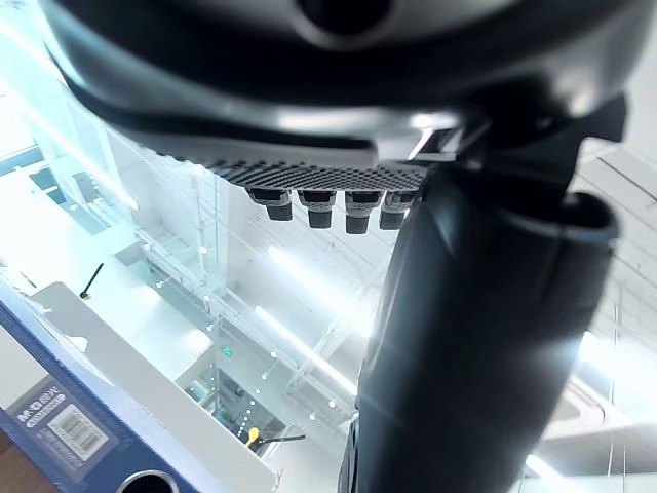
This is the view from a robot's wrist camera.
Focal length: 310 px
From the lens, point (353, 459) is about seven centimetres away.
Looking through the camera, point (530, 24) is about four centimetres away.
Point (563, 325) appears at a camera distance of four centimetres.
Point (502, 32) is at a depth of four centimetres.
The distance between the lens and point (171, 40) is four centimetres.
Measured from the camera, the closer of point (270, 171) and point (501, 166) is point (501, 166).
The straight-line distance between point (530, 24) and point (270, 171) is five centimetres.
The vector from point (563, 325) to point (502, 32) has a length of four centimetres.
